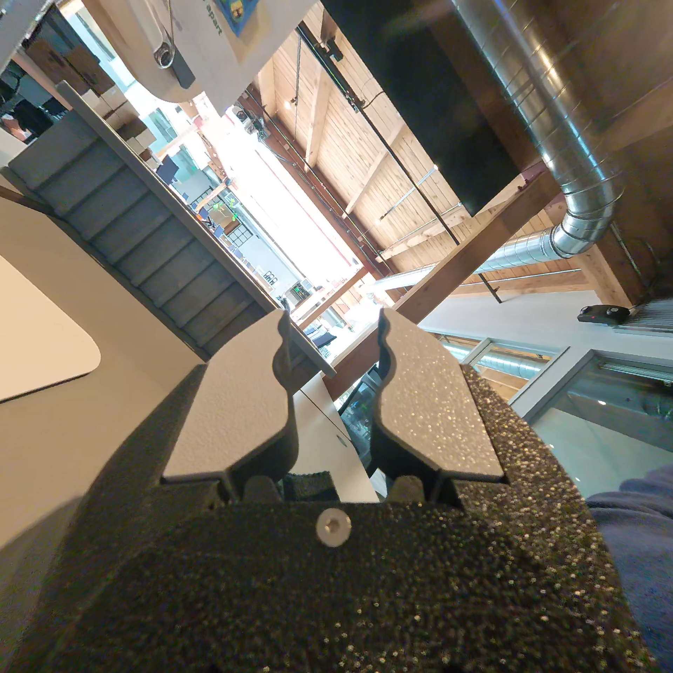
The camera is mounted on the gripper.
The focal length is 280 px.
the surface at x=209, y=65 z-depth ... 0.2 m.
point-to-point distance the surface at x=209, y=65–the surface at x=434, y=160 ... 2.3 m.
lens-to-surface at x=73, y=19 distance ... 4.6 m.
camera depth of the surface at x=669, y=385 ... 2.0 m.
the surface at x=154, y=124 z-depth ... 5.0 m.
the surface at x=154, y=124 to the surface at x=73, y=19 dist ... 1.8 m.
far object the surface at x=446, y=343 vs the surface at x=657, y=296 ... The surface at x=446, y=343.
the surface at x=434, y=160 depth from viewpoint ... 2.1 m.
